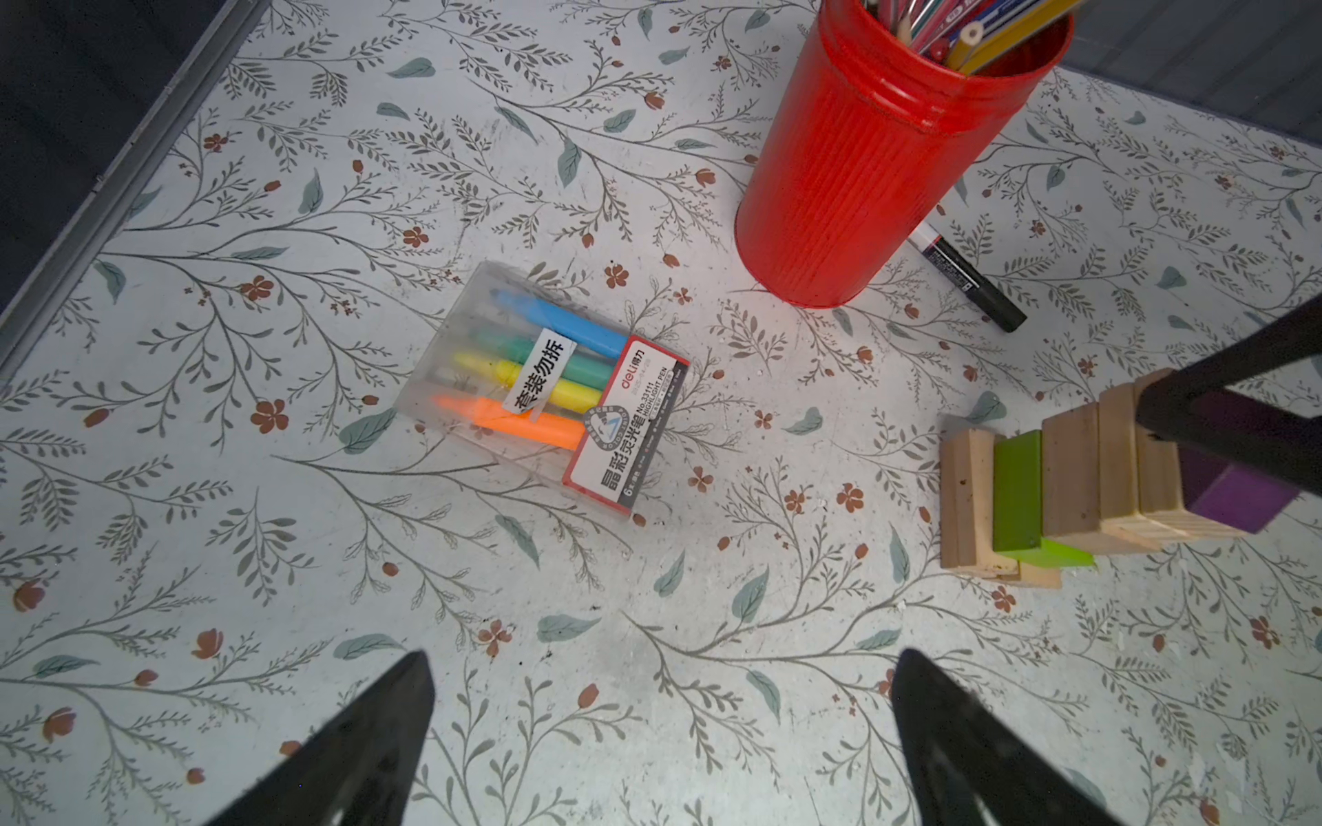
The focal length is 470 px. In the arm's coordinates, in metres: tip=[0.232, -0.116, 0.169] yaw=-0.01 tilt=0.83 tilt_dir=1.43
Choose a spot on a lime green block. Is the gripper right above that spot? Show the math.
Lime green block: at (1020, 493)
Spot straight below the gripper: (615, 630)
Error right in the image: about 0.211 m
Error up in the image: about 0.061 m
Image right, in the arm's axes = (cos(yaw), sin(yaw)) = (cos(-0.01), sin(-0.01)) = (1.000, -0.010)
Image up, in the arm's axes = (-sin(yaw), cos(yaw)) = (0.010, 1.000)
Move = error right * image right + error up * image up = 0.211 * (1.000, -0.010) + 0.061 * (0.010, 1.000) = (0.212, 0.059) m
Target = tip + move = (0.232, -0.116) + (0.212, 0.059) = (0.444, -0.057) m
Length of the move = sqrt(0.212^2 + 0.059^2) = 0.220 m
Lined up (within 0.02 m)? 0.220 >= 0.02, so no
